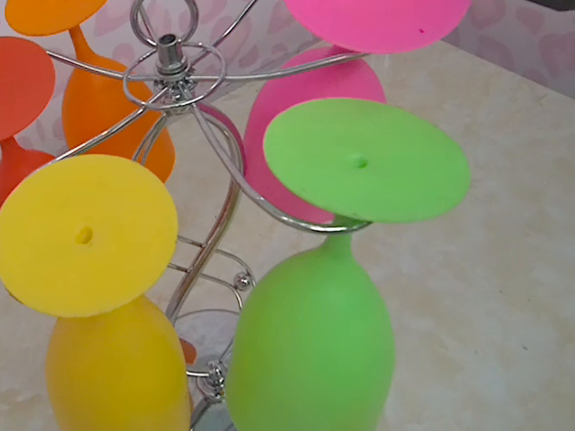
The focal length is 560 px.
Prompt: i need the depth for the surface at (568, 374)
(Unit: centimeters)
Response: 57.0 cm from the camera.

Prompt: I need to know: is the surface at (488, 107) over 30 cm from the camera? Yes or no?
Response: Yes.

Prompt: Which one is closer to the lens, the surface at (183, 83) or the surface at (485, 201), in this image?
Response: The surface at (183, 83) is the nearer one.

